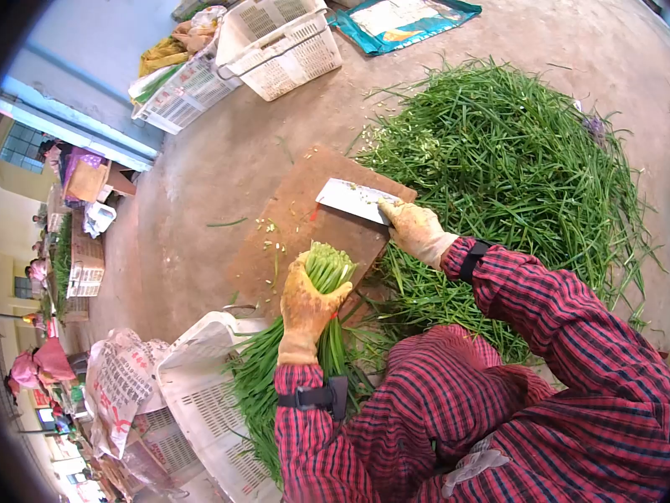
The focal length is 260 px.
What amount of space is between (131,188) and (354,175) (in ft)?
6.66

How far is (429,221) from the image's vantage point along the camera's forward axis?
0.42 meters

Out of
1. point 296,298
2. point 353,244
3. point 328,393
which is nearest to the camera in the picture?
point 328,393

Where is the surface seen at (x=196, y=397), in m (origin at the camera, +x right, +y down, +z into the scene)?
(-0.515, 0.525, 0.724)

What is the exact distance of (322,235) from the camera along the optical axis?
0.57 metres

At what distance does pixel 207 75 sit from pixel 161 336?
142.7 centimetres

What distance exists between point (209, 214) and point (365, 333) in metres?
0.85

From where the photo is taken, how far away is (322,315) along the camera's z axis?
37.7 cm

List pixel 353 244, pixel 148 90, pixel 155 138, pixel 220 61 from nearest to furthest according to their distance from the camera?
pixel 353 244 → pixel 220 61 → pixel 148 90 → pixel 155 138

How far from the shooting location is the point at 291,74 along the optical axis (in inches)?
36.51

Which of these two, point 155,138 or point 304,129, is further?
point 155,138

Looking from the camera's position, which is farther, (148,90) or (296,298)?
(148,90)

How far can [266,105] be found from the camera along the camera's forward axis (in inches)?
41.90

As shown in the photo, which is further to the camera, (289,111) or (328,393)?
(289,111)

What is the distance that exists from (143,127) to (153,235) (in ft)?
2.22

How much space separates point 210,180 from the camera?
1125 millimetres

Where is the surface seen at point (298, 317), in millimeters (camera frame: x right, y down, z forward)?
(-55, 98, 373)

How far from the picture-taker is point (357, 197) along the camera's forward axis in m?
0.54

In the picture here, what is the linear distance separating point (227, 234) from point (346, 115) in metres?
0.68

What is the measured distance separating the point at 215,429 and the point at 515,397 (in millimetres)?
948

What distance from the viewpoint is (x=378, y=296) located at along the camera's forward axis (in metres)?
0.78

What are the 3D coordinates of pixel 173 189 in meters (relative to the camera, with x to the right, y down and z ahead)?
(-0.947, -0.351, 1.257)

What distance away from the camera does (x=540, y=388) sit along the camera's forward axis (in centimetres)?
28.4
